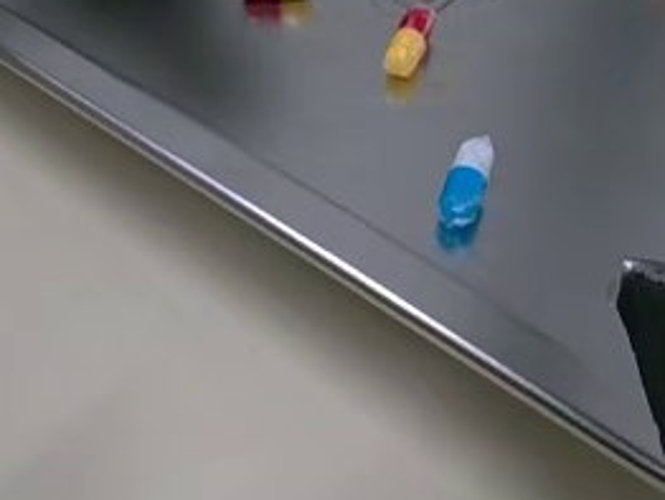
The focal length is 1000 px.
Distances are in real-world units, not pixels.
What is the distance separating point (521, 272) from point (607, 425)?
2.11 inches

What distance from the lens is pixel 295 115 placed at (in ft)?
0.72

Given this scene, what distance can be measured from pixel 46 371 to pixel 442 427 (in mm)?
69

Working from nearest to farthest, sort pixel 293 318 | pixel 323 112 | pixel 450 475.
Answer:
pixel 450 475
pixel 293 318
pixel 323 112

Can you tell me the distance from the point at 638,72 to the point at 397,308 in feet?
0.35

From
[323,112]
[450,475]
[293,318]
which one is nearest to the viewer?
[450,475]

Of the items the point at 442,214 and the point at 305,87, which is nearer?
the point at 442,214

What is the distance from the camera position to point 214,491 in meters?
0.16

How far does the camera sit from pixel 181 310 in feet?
0.60

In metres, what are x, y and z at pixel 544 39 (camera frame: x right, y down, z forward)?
(0.049, -0.049, 0.236)

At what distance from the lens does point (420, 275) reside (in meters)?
0.16

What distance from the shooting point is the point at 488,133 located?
21.4cm

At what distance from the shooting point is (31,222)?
7.83 inches

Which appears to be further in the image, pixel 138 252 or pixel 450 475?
pixel 138 252

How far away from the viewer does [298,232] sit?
162mm

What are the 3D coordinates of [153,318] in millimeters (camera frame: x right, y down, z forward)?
(-33, 13, 181)

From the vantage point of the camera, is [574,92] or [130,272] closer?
[130,272]

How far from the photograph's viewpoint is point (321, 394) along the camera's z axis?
0.556 ft

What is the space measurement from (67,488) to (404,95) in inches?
4.52

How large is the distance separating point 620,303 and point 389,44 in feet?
0.46

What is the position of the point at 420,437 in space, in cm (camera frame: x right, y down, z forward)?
(1.4, 3.0, 16.3)

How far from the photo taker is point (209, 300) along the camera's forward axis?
184mm

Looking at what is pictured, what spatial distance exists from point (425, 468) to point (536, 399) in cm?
2.7
